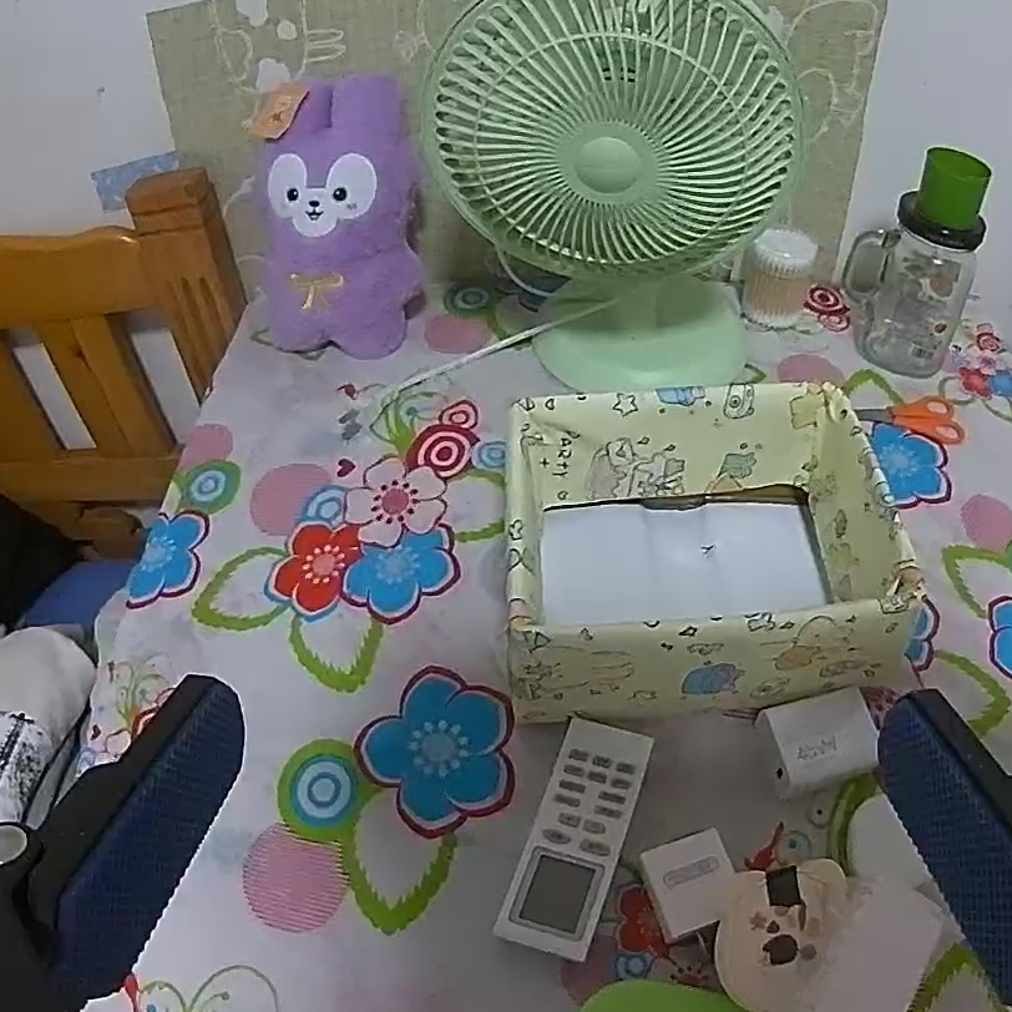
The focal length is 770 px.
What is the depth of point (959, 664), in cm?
40.4
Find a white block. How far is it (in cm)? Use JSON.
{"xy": [821, 738], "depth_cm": 35.3}
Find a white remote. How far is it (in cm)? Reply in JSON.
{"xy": [551, 906], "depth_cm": 30.7}
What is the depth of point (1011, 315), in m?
0.72
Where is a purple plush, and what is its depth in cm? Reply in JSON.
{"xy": [337, 181], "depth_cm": 52.7}
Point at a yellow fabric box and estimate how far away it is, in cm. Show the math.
Location: (773, 434)
Edges: (702, 388), (720, 707)
Apparent size = √((720 - 702)² + (707 - 388)²) = 320 px
Actual size ≈ 17.5 cm
Depth = focal length · actual size / apparent size = 770 · 17.5 / 320 = 42.1 cm
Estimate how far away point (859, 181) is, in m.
0.62
